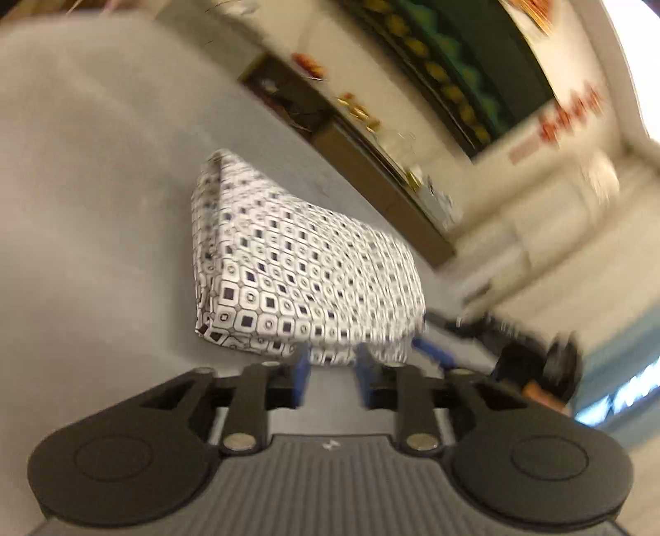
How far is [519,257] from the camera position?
1.795 metres

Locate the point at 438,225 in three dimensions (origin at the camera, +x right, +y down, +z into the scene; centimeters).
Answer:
(68.0, -33.8, 186.2)

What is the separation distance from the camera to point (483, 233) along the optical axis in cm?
189.3

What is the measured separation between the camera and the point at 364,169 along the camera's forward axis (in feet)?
4.969

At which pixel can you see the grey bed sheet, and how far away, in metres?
[91,198], 0.155 metres

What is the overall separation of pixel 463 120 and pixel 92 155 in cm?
188.0

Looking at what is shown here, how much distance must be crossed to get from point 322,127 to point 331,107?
118mm

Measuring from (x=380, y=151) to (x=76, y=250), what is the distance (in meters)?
1.606

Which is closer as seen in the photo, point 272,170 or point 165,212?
point 165,212

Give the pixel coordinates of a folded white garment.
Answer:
(297,264)

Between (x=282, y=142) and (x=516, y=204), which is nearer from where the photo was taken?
(x=282, y=142)

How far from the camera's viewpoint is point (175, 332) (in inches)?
6.70

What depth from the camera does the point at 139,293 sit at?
0.530 ft

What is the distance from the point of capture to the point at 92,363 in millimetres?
116

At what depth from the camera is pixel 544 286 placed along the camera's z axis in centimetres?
170.1

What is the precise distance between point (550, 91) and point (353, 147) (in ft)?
4.562

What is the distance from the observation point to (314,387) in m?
0.242

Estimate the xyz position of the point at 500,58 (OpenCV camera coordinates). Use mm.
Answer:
(963, -1265, 1210)

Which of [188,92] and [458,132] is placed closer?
[188,92]
